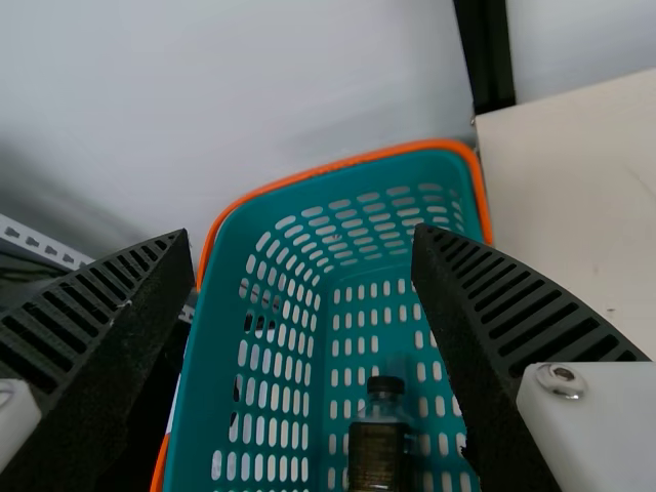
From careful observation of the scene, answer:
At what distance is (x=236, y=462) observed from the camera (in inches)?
14.34

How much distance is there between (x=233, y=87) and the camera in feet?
1.509

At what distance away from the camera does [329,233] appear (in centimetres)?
46.9

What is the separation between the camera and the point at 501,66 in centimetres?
36.1

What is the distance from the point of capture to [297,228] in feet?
1.507

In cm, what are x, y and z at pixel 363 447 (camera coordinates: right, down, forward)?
(3.3, 19.6, 37.4)

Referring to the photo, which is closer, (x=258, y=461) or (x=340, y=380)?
(x=258, y=461)

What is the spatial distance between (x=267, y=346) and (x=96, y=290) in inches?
13.30

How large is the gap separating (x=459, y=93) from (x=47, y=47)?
1.471 ft

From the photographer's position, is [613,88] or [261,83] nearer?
[613,88]

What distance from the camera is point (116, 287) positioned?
10.0 cm

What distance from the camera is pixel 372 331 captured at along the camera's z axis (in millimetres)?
493

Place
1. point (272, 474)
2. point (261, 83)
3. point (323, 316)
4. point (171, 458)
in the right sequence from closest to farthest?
1. point (171, 458)
2. point (272, 474)
3. point (261, 83)
4. point (323, 316)

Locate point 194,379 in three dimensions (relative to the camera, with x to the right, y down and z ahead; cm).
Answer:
(-11.2, 11.7, 33.1)

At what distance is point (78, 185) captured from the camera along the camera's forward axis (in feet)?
2.122

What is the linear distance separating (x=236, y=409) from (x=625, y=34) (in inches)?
19.87

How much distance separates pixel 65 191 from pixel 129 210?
10.3 cm
